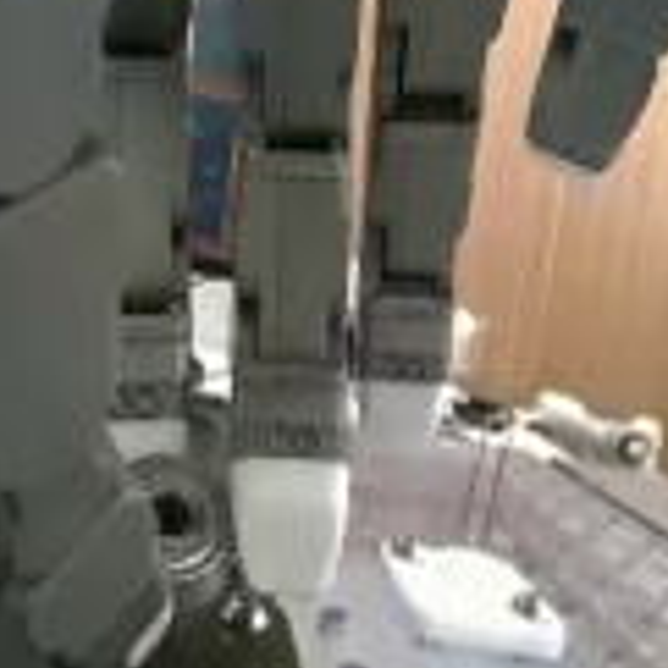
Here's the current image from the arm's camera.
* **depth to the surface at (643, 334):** 2.90 m
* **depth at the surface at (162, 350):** 0.16 m
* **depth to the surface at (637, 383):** 2.91 m
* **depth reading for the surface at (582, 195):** 2.79 m
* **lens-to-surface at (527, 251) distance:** 2.70 m
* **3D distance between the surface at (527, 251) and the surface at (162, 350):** 2.65 m
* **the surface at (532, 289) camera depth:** 2.72 m
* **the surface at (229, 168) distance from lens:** 1.01 m
